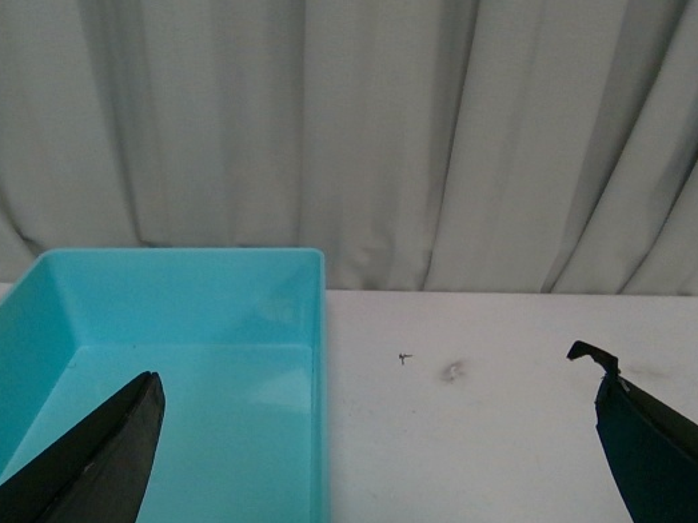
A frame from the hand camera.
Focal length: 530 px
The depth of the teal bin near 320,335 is 37.5 centimetres.
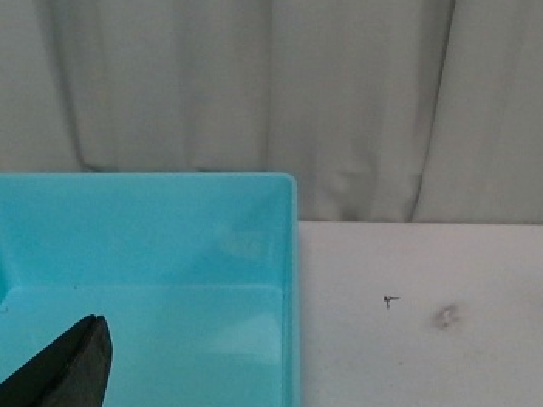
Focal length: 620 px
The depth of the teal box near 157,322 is 46.9 centimetres.
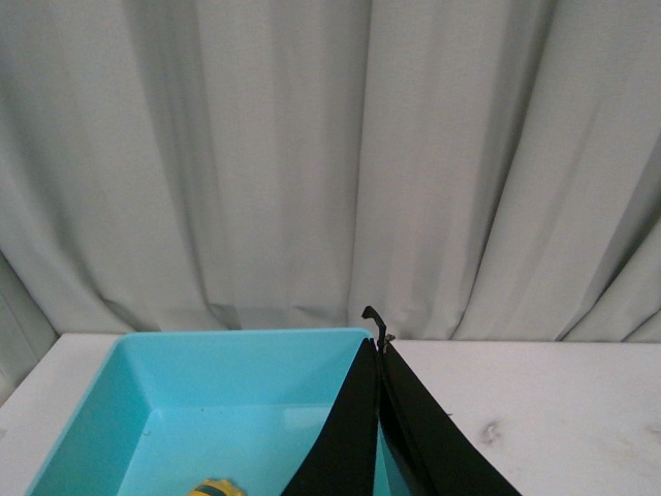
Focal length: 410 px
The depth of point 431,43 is 30.4 centimetres.
